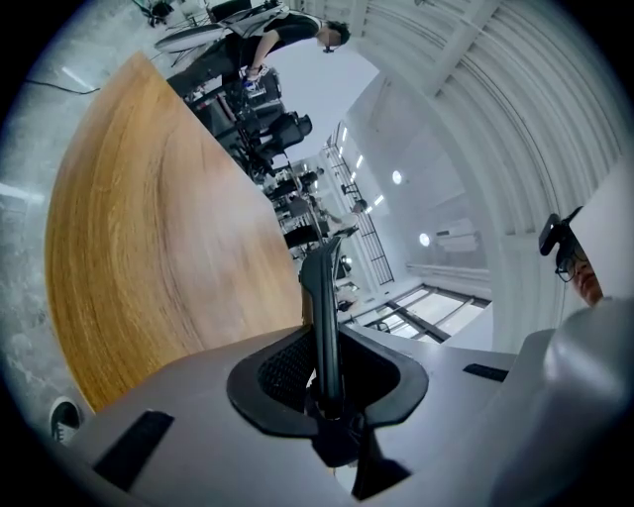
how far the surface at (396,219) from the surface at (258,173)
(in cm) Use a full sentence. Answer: distance from the surface at (396,219) to the surface at (258,173) is roughly 599.7 cm
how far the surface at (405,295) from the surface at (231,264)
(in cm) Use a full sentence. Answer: distance from the surface at (405,295) to the surface at (231,264) is roughly 677.1 cm
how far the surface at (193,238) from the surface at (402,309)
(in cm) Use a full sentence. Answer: distance from the surface at (193,238) to the surface at (402,309) is roughly 568.3 cm
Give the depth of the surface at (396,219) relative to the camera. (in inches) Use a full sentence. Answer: Relative to the camera, the surface at (396,219) sits at a depth of 250.1 in.
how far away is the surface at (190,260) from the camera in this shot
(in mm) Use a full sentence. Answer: Measured from the camera, the surface at (190,260) is 175 mm away.
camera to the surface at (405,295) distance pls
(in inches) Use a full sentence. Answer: In this image, the depth of the surface at (405,295) is roughly 222.7 in.
